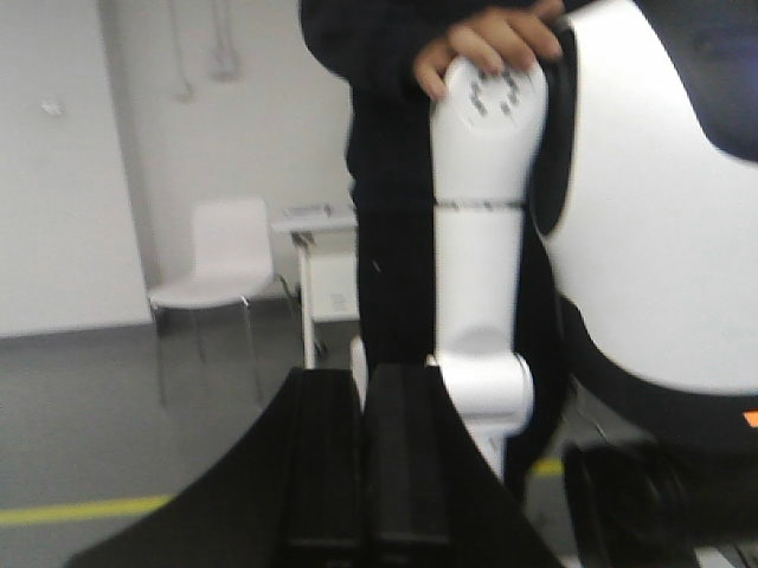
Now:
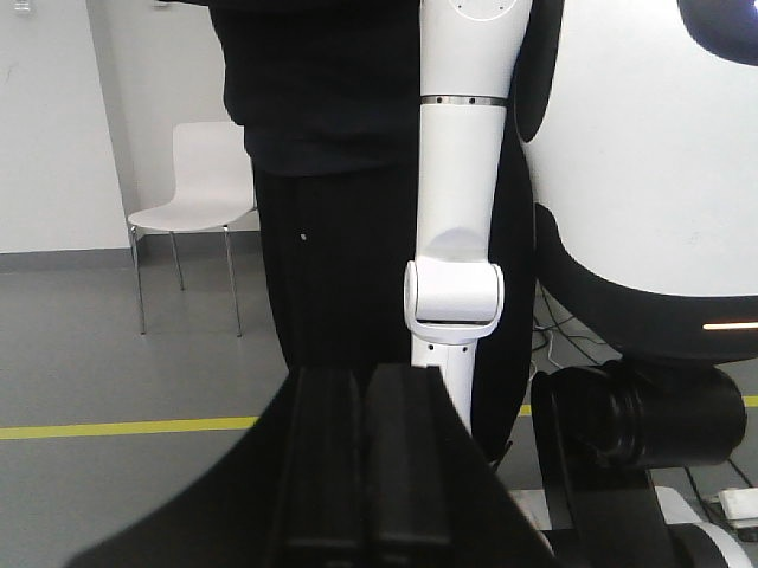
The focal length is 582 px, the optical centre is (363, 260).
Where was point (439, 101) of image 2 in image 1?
[454, 206]
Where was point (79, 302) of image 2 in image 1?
[102, 381]
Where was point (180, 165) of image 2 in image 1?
[200, 240]
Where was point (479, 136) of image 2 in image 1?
[497, 235]
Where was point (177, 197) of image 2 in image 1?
[196, 271]
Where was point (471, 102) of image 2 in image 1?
[487, 207]
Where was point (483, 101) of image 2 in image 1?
[499, 206]
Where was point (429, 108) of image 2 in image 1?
[444, 212]
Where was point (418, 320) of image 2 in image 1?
hidden
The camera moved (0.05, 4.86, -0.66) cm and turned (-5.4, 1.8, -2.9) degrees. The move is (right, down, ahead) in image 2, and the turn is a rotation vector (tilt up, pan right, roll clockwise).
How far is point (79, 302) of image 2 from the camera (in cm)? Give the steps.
In image 1: (102, 381)
Lens distortion: small
Without the rotation = (102, 381) rotated by (5.4, -1.8, 2.9) degrees = (79, 312)
Shift in y = 312 - 302 = 10 px
Pixels from centre = 312 - 260 = 52 px
Depth = (focal length · move down - pixels from centre · move ahead) / shift = (582 · 4.86 - 52 · (-0.66)) / 10 = (2828.52 - (-34.32)) / 10 = 2862.84 / 10 = 286.3 cm
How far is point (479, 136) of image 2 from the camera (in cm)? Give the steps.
In image 1: (497, 235)
Lens distortion: small
Without the rotation = (497, 235) rotated by (5.4, -1.8, 2.9) degrees = (481, 186)
Shift in y = 186 - 136 = 50 px
Pixels from centre = 186 - 260 = -74 px
Depth = (focal length · move down - pixels from centre · move ahead) / shift = (582 · 4.86 - (-74) · (-0.66)) / 50 = (2828.52 - 48.84) / 50 = 2779.68 / 50 = 55.6 cm
